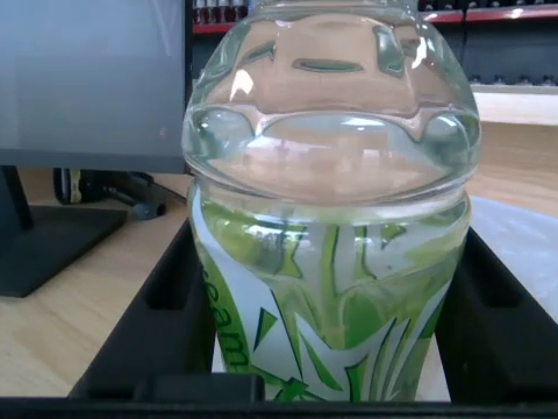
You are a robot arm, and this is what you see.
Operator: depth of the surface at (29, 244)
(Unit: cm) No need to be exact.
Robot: Somewhere near 45 cm.
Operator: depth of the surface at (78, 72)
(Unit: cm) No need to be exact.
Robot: Somewhere near 34 cm.
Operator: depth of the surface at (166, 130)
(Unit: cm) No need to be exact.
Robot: Somewhere near 33 cm.
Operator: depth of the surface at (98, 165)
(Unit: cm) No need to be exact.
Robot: Somewhere near 34 cm.
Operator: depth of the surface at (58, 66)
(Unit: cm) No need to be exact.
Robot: Somewhere near 34 cm.
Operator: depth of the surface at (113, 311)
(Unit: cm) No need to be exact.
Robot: Somewhere near 35 cm.
